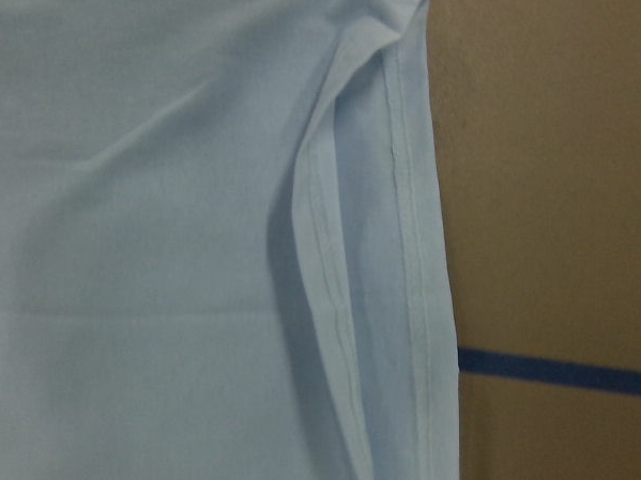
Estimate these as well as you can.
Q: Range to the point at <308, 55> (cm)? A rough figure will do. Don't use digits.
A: Twenty-two centimetres
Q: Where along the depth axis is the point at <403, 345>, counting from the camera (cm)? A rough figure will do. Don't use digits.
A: Twenty-one centimetres
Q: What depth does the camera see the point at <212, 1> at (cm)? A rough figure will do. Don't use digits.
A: Twenty-two centimetres
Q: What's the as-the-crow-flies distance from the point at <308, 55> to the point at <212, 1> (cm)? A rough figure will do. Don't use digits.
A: Five centimetres
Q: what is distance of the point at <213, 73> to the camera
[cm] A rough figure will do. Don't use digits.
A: Twenty-two centimetres
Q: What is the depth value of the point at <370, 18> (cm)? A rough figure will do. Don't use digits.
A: Twenty-three centimetres
